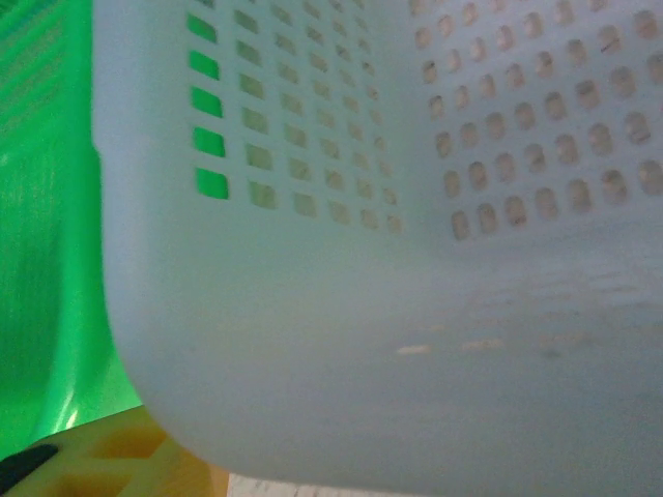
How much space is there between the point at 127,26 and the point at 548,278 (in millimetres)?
147

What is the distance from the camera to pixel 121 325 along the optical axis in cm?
7.7

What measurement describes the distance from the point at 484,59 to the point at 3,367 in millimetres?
372

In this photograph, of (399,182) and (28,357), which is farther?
(28,357)

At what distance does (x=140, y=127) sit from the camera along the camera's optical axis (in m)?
0.09

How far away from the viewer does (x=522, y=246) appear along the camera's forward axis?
5.75 inches

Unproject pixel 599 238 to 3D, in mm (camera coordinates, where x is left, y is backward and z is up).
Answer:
(-89, -134, 5)

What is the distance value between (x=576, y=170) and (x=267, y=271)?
0.11 metres

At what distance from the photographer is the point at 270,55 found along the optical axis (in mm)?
135

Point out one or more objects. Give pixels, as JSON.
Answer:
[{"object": "white basket", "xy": [415, 312]}]

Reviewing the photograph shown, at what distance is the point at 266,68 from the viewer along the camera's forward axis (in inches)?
5.20

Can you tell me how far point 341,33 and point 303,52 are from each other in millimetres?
30

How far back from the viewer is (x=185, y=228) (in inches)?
3.59

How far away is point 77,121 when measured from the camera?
112 mm

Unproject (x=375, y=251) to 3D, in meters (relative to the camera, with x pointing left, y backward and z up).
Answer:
(-0.016, -0.152, 0.001)

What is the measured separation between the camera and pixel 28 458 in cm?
6.1

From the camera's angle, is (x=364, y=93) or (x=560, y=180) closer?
(x=560, y=180)
